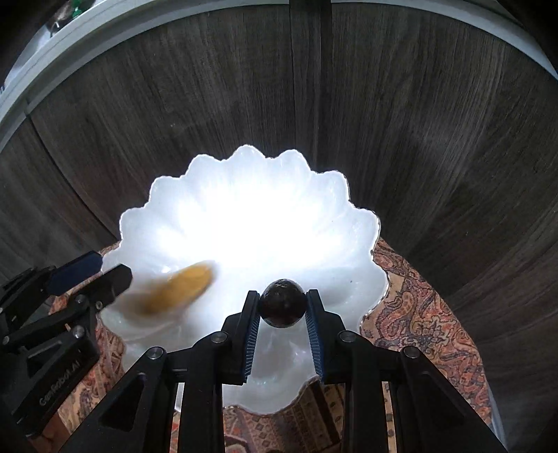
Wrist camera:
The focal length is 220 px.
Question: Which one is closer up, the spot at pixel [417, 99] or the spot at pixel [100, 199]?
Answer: The spot at pixel [417, 99].

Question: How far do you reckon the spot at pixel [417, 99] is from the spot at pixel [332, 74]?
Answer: 15.3 centimetres.

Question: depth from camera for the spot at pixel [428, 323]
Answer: 18.3 centimetres.

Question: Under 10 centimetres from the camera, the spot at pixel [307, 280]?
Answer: Nope.

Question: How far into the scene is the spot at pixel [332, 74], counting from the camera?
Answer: 24.6 centimetres.

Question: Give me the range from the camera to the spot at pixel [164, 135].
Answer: 25.3 centimetres.

